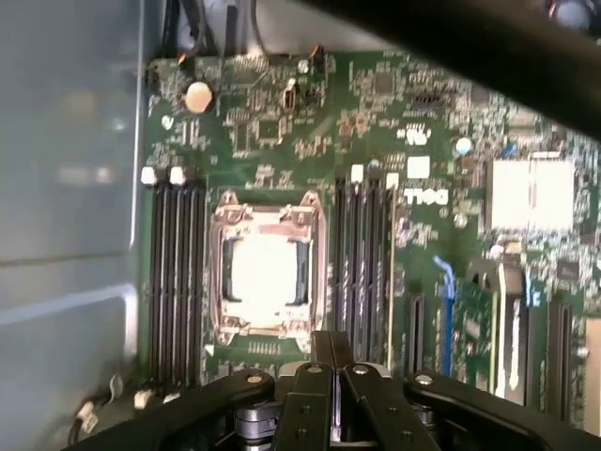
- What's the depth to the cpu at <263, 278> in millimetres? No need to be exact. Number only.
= 237
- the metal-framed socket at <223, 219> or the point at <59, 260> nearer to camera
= point at <59, 260>
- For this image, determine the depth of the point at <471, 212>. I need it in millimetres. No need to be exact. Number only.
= 226
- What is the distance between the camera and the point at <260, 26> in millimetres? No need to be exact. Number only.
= 259
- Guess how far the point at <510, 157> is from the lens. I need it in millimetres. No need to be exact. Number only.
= 221
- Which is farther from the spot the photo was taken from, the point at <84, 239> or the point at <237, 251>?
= point at <237, 251>
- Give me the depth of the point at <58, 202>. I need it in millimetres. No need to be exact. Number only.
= 189
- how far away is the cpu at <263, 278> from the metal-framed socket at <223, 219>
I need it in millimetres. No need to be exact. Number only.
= 47
